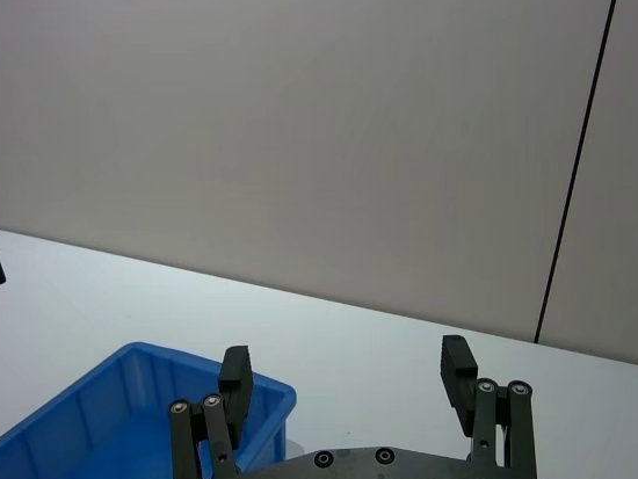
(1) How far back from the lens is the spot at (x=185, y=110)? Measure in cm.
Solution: I'd estimate 64.5 centimeters.
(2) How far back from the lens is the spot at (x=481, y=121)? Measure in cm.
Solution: I'd estimate 50.1 centimeters.
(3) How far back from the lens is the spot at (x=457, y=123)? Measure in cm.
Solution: I'd estimate 51.2 centimeters.
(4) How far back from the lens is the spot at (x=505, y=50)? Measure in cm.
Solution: I'd estimate 46.7 centimeters.
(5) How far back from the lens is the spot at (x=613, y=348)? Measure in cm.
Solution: I'd estimate 53.5 centimeters.
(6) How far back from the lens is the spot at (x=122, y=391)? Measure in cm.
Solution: I'd estimate 43.2 centimeters.
